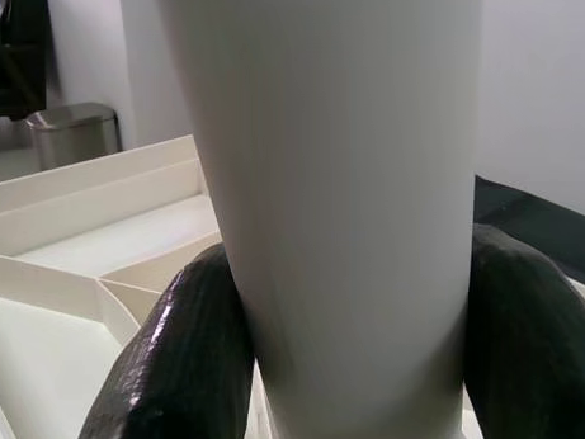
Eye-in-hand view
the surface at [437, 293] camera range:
6.8cm
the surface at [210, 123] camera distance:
6.1cm
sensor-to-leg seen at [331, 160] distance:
5.7cm
